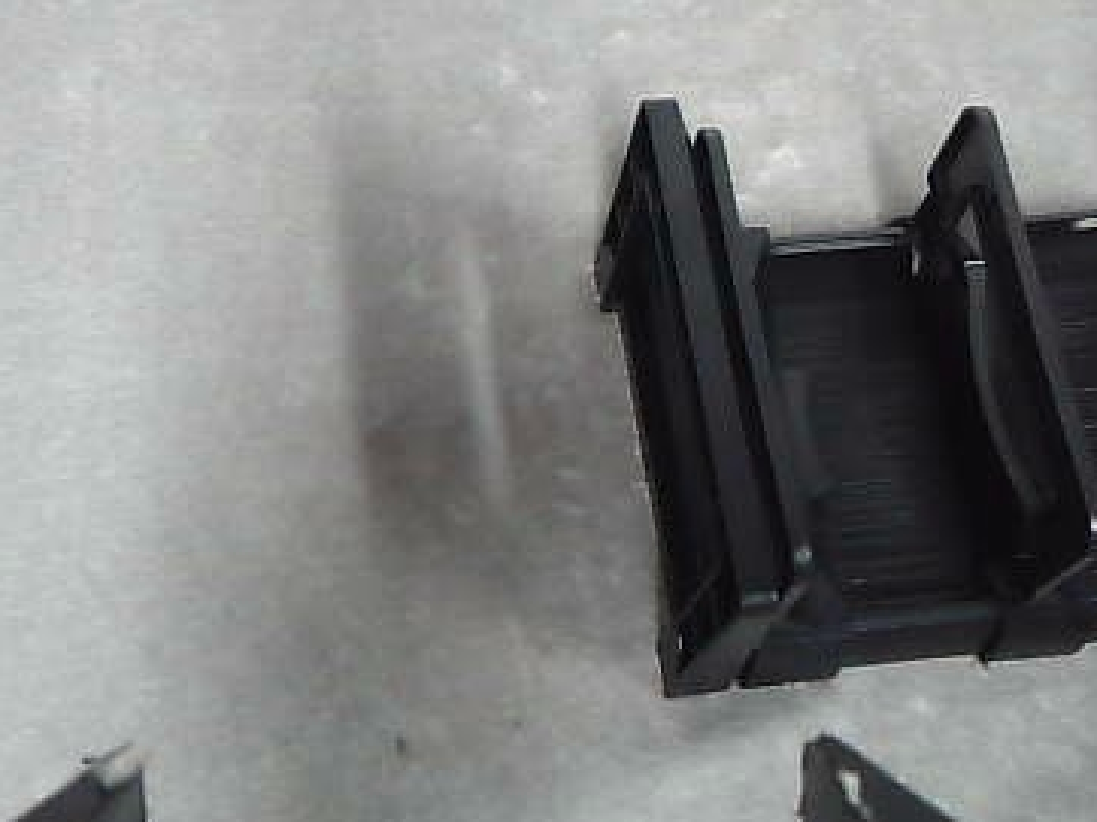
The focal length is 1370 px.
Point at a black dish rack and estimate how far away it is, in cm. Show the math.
Location: (971, 426)
Endpoints: (1009, 178), (1020, 654)
Apparent size = sqrt((1020 - 1009)^2 + (654 - 178)^2) = 476 px
Physical size: about 11.6 cm
Depth = focal length * physical size / apparent size = 1370 * 11.6 / 476 = 33.4 cm
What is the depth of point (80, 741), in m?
0.329
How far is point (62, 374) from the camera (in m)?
0.365
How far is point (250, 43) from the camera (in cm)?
40.7
